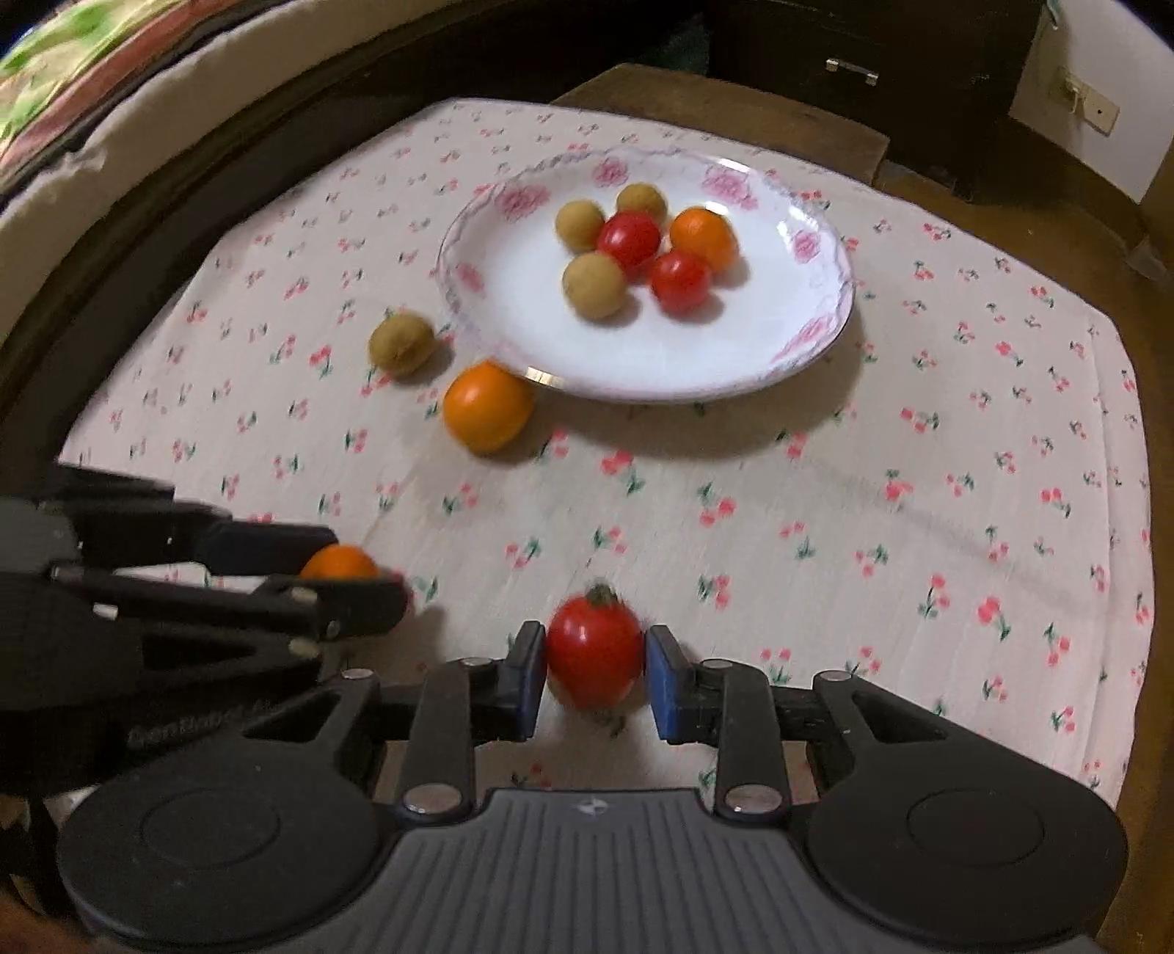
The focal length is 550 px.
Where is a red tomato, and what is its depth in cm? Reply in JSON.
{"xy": [595, 652], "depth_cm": 13.5}
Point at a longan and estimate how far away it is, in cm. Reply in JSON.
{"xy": [400, 343], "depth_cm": 22.1}
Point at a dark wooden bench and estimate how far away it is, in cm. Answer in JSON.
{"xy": [720, 111], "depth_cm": 37.1}
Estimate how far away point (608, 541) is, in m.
0.20
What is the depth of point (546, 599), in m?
0.19
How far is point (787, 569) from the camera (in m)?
0.19
